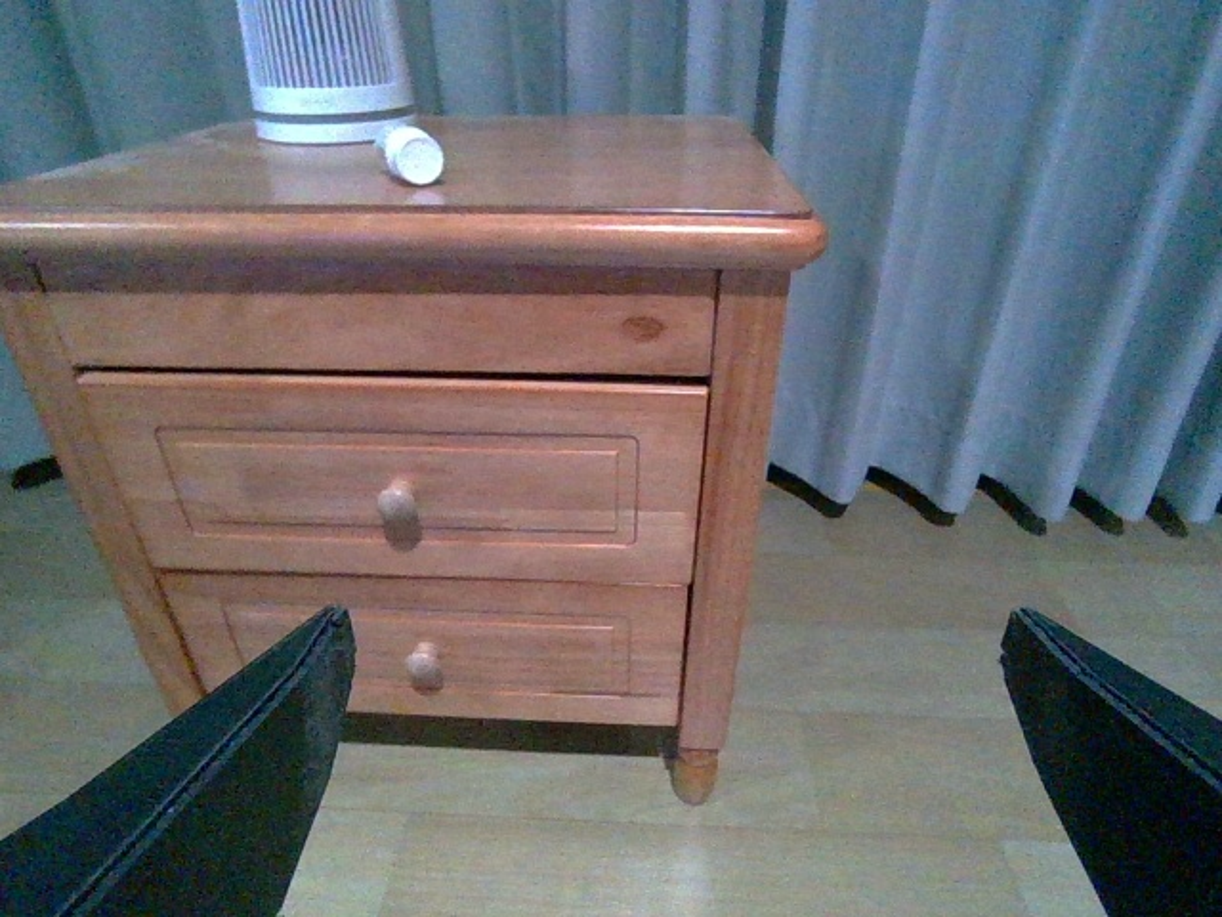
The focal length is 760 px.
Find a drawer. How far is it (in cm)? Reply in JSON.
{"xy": [566, 482], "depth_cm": 47.6}
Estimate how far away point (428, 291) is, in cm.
41.9
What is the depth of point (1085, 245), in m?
0.851
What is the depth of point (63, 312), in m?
0.438
